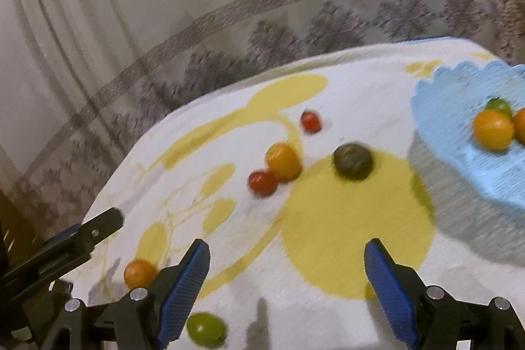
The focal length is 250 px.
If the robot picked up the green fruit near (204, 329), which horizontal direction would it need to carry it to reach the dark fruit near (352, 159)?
Right.

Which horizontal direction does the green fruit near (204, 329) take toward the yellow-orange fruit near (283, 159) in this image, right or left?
Right.

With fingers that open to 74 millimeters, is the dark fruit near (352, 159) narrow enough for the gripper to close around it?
Yes.

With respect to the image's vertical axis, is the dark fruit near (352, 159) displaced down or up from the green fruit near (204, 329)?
Up.

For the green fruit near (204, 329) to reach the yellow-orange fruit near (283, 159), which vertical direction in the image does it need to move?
Up.

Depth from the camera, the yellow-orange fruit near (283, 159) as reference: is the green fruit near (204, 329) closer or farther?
Closer.

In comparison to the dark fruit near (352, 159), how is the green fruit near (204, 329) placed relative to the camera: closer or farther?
Closer.

